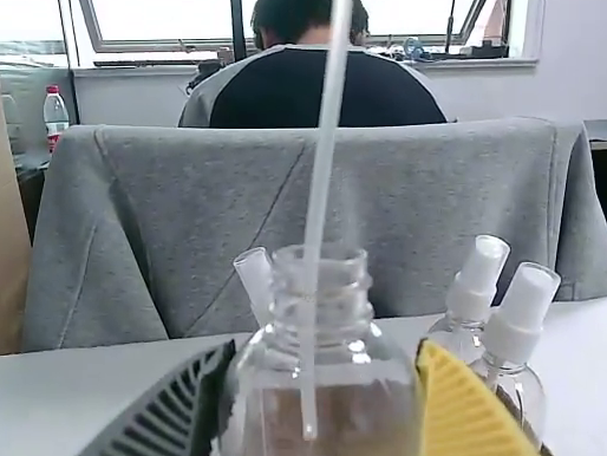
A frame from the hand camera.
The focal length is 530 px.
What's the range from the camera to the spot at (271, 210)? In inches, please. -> 17in.
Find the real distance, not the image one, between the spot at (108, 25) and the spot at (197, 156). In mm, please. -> 1812mm.
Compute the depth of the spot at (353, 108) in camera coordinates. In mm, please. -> 695mm.
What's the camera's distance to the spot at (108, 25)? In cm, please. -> 197cm.
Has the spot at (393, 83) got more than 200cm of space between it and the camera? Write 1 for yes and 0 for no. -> 0
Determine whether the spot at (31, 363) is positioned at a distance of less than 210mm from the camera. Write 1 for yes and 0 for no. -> 0
